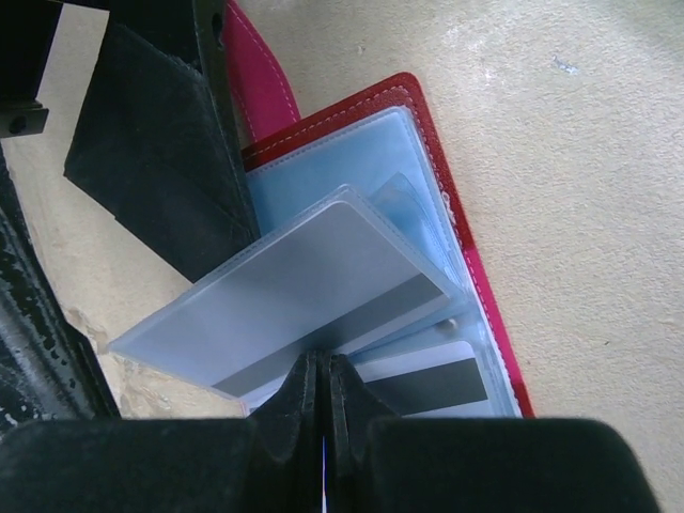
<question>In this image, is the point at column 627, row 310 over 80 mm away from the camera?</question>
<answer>Yes</answer>
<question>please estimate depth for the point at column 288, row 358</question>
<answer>147 mm</answer>
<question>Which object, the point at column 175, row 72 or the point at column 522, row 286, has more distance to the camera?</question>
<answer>The point at column 522, row 286</answer>
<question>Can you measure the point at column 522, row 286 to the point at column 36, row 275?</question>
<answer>124 mm</answer>
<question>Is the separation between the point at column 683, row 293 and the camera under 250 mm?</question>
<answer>Yes</answer>
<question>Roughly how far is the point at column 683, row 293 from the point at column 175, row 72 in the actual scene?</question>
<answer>147 mm</answer>
